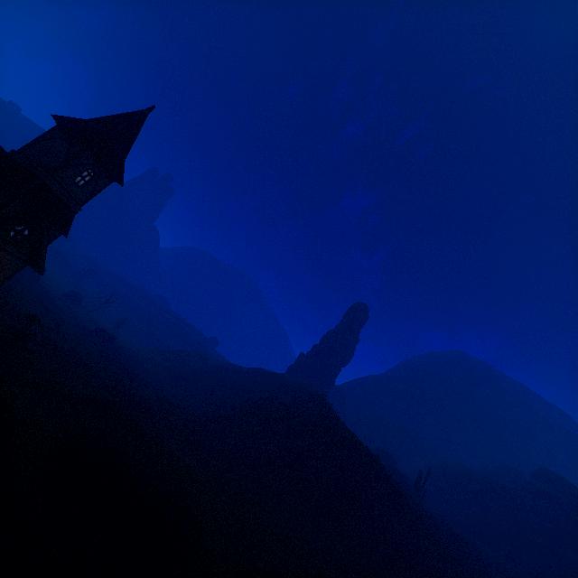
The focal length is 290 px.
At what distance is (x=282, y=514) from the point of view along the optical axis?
24531mm

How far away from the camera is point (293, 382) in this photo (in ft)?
177

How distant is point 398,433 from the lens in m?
68.7

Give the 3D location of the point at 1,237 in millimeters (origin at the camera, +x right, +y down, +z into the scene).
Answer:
(-17465, -3098, 17547)

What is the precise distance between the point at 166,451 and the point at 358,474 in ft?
64.4

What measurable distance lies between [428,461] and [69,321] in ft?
233

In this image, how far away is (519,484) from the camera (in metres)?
50.4

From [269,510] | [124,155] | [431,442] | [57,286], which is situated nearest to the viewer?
[124,155]

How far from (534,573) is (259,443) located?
36.3 metres

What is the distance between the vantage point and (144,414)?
87.3 ft

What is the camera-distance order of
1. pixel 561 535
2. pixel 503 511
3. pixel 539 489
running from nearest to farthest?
pixel 561 535 → pixel 503 511 → pixel 539 489

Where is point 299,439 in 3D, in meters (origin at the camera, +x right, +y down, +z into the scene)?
(1.16, 16.85, 32.38)

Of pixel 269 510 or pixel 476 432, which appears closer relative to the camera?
pixel 269 510

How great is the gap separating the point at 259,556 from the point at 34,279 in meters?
50.1

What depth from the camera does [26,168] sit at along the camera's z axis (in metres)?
18.2

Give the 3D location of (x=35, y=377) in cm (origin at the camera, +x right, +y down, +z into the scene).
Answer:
(-1611, 560, 1838)

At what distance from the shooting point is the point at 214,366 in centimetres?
6166

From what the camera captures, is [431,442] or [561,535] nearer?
[561,535]

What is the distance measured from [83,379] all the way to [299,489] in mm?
21373

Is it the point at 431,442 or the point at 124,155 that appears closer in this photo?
the point at 124,155

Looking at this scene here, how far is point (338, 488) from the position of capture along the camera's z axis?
27.8 metres

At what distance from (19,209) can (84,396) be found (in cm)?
1316

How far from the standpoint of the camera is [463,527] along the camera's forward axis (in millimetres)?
41312
